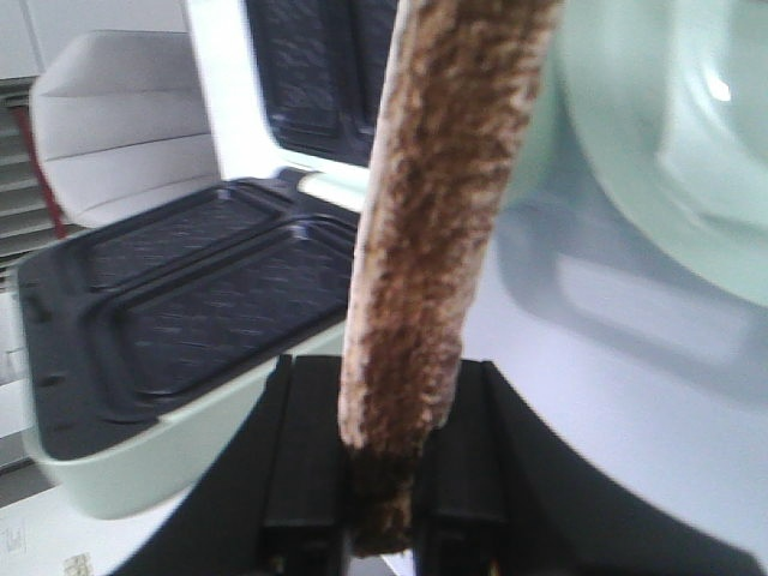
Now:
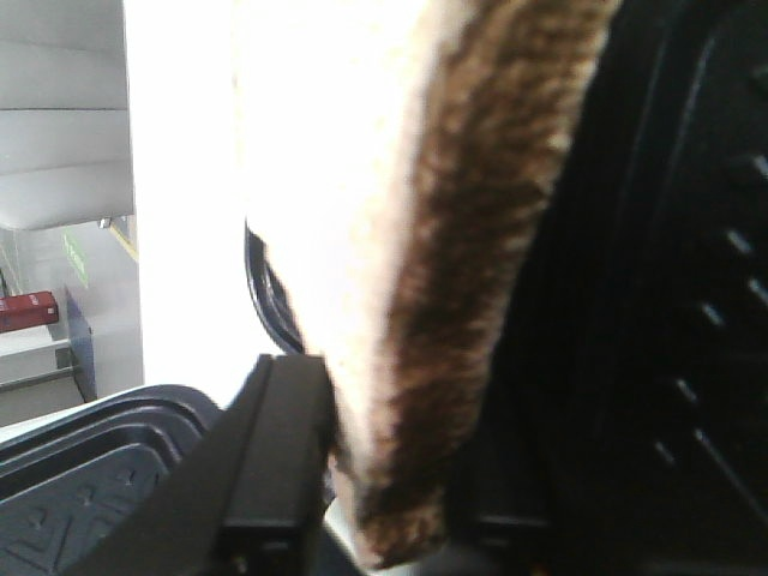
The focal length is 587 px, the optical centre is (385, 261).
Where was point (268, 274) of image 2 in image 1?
[273, 113]
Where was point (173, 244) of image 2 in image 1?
[244, 174]
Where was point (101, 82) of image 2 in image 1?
[186, 113]
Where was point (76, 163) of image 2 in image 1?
[176, 181]
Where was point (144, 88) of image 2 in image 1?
[212, 76]
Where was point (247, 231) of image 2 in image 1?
[262, 96]
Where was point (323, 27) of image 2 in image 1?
out of view
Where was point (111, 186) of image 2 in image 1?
hidden
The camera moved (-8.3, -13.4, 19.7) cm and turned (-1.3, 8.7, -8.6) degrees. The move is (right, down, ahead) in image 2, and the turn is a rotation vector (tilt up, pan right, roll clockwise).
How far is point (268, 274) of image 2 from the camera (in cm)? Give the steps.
Same point in image 1: (273, 113)
Lens distortion: small
With the camera's turn undone = (273, 113) rotated by (1.3, -8.7, 8.6) degrees = (202, 70)
Shift in y = 70 - 274 = -204 px
Pixels from centre = 70 - 261 = -191 px
Depth = (focal length * move down - pixels from centre * move ahead) / shift = (587 * (-13.4) - (-191) * 19.7) / (-204) = (-7865.8 - (-3762.7)) / (-204) = -4103.1 / (-204) = 20.1 cm
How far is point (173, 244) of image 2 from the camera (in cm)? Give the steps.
Same point in image 1: (244, 174)
Lens distortion: small
With the camera's turn undone = (244, 174) rotated by (1.3, -8.7, 8.6) degrees = (162, 128)
Shift in y = 128 - 244 = -116 px
Pixels from centre = 128 - 261 = -133 px
Depth = (focal length * move down - pixels from centre * move ahead) / shift = (587 * (-13.4) - (-133) * 19.7) / (-116) = (-7865.8 - (-2620.1)) / (-116) = -5245.7 / (-116) = 45.2 cm
